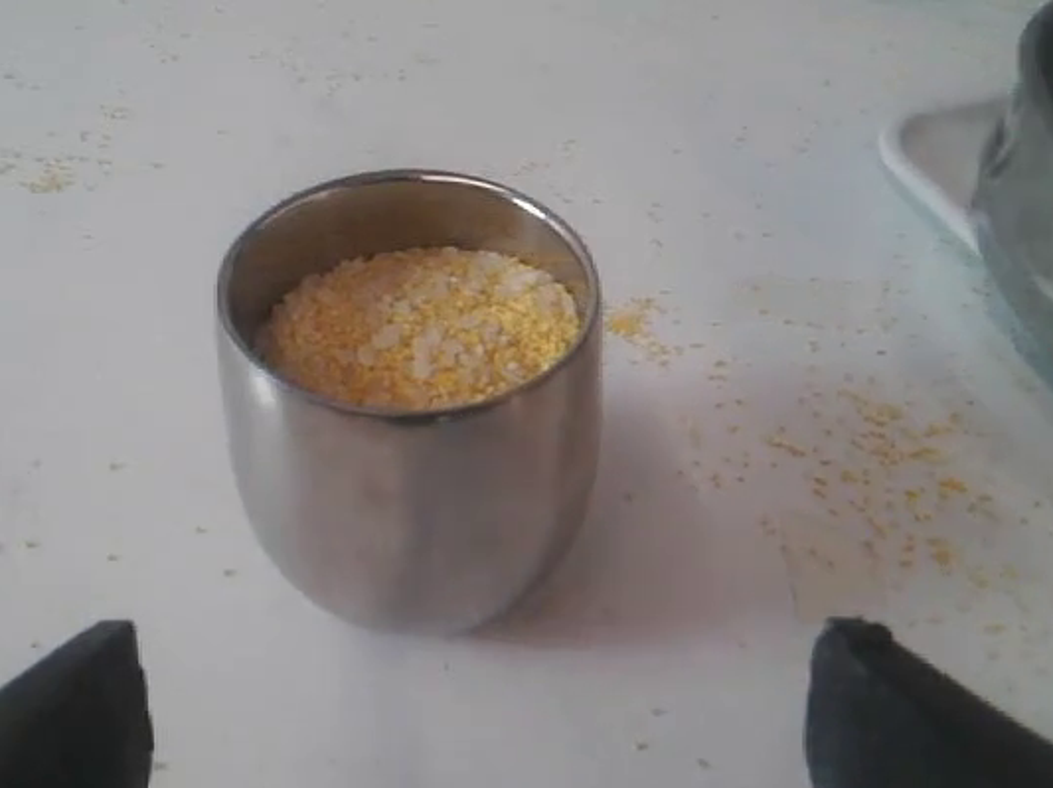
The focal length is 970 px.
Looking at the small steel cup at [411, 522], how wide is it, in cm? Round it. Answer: Around 7 centimetres.
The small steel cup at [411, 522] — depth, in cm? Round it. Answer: Around 16 centimetres.
